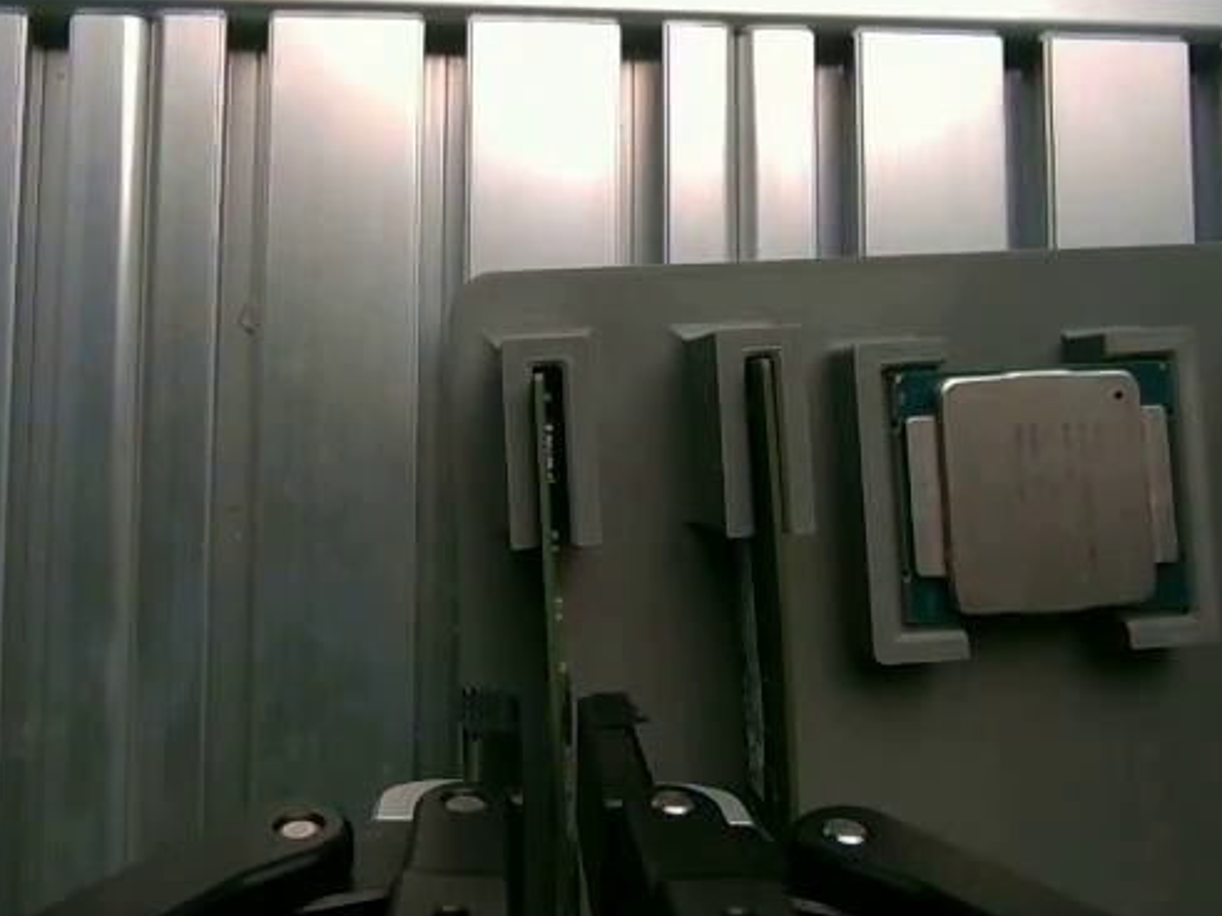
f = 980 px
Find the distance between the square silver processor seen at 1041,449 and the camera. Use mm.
approximately 175 millimeters

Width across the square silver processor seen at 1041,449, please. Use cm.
approximately 3.9 centimeters

